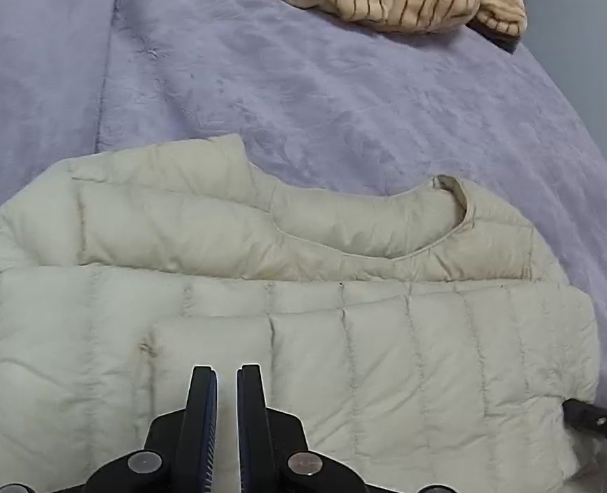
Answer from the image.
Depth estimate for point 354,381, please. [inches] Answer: 7.7 in.
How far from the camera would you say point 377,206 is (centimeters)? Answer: 27.9 cm.
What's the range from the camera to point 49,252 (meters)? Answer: 0.156 m.
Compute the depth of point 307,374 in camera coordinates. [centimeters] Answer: 18.6 cm.
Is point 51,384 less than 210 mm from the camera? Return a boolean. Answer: True
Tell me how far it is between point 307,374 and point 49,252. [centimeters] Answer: 12.5 cm.
